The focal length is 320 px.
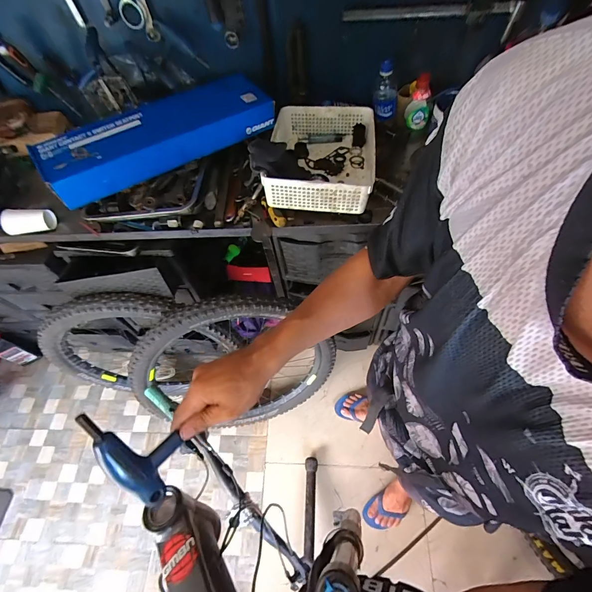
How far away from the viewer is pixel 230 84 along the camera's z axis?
0.814 meters

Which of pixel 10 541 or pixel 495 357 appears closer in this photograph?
pixel 495 357

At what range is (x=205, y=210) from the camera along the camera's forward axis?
81.0 centimetres

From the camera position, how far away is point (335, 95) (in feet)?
2.905

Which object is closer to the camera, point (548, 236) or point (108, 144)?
point (548, 236)

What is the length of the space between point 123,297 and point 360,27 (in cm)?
92.3

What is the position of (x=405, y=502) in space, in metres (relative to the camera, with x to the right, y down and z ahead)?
(0.386, 0.725, 1.132)

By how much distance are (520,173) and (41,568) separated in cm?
178.3

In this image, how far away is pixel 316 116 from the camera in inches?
34.19

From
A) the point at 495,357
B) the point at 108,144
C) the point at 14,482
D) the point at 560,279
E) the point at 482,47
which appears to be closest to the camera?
the point at 560,279

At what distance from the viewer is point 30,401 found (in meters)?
1.496

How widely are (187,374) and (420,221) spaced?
133.1 centimetres

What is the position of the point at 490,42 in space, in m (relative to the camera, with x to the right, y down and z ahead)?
(0.460, -0.600, 0.764)

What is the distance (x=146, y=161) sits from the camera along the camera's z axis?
684 mm

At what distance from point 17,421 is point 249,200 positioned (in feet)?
5.112

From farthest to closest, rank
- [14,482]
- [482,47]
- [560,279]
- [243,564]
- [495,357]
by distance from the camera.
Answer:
[14,482] → [243,564] → [482,47] → [495,357] → [560,279]

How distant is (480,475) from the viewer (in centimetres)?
31.0

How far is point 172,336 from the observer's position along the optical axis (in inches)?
36.00

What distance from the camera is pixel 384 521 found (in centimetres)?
113.8

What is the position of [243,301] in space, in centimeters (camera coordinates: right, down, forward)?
(-14.8, 1.5, 91.0)

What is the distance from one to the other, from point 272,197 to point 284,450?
1.042m

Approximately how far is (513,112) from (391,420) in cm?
44.6

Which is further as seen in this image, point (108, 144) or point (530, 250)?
point (108, 144)
